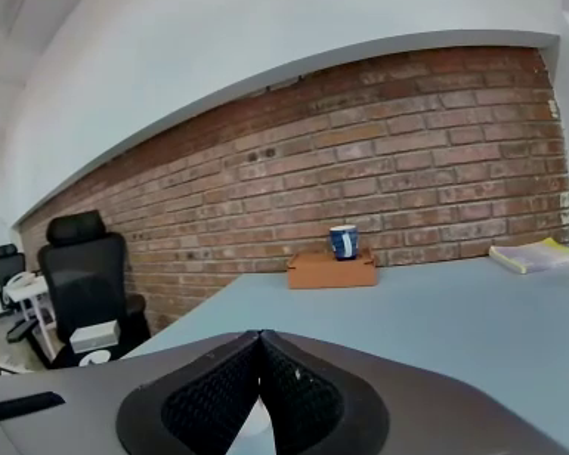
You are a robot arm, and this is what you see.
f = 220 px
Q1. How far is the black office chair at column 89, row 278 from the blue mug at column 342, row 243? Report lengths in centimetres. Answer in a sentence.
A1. Going straight from the black office chair at column 89, row 278 to the blue mug at column 342, row 243 covers 130.5 centimeters.

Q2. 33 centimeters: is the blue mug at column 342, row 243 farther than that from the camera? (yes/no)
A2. Yes

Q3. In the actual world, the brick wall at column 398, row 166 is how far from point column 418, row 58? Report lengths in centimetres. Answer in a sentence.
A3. Between the brick wall at column 398, row 166 and point column 418, row 58, the distance is 36.5 centimeters.

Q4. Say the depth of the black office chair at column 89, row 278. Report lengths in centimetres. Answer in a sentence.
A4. Seen from the camera, the black office chair at column 89, row 278 lies at a depth of 95.6 centimeters.

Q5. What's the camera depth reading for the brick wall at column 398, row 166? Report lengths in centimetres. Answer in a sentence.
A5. From the lens, the brick wall at column 398, row 166 is about 64.7 centimeters away.

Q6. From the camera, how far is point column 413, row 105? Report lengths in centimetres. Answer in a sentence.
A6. Along the camera's viewing axis, point column 413, row 105 is 60.0 centimeters out.

